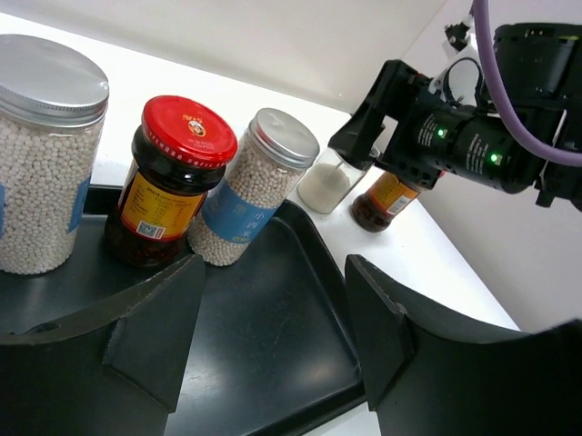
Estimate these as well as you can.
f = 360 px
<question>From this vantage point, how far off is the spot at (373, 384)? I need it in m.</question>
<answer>Estimated at 0.101 m.</answer>
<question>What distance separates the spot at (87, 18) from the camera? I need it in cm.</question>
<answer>50.4 cm or so.</answer>
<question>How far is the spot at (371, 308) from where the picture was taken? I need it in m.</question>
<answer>I'd estimate 0.102 m.</answer>
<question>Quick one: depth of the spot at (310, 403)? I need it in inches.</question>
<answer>Estimated at 11.9 in.</answer>
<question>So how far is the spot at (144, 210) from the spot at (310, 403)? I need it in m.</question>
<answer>~0.212 m</answer>
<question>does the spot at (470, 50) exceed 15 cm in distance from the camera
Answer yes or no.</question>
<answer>Yes.</answer>
